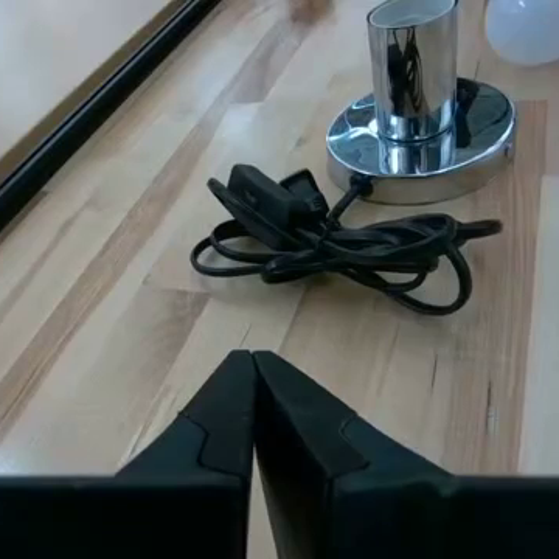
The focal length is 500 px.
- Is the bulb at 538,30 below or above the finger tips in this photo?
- above
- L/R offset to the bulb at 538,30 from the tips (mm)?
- 184 millimeters right
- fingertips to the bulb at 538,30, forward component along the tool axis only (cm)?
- approx. 23.0 centimeters
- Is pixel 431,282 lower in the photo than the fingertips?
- no
